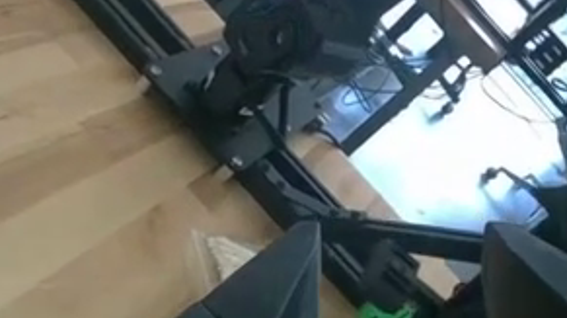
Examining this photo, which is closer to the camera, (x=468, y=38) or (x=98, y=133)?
(x=98, y=133)

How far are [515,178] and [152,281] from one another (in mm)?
3276

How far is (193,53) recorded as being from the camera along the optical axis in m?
0.617

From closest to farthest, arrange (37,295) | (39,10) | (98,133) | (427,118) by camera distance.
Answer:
(37,295) → (98,133) → (39,10) → (427,118)

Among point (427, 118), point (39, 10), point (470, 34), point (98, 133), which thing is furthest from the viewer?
point (427, 118)

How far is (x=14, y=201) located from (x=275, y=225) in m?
0.229

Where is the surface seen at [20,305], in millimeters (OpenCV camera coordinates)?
(-150, 84, 384)

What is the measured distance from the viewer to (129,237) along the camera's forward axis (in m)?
0.466

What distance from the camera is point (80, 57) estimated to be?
554mm

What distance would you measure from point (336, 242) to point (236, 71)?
17.8 centimetres

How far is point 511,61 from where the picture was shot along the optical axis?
1.879 meters

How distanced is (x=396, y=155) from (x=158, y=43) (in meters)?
2.380

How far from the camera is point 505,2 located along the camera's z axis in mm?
2160

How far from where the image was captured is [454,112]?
3.604m

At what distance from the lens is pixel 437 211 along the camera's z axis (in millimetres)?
2808

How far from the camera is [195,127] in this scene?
1.872 ft

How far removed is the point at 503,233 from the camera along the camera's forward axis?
97 millimetres

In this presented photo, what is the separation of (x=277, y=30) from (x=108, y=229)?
0.205m

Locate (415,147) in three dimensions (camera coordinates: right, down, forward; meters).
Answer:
(0.667, -0.059, 3.108)

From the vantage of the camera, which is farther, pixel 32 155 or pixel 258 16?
pixel 258 16

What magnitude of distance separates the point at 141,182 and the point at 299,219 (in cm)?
14.6

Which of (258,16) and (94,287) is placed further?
(258,16)

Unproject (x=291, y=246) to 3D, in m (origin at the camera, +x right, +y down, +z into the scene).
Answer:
(0.001, 0.013, 0.094)
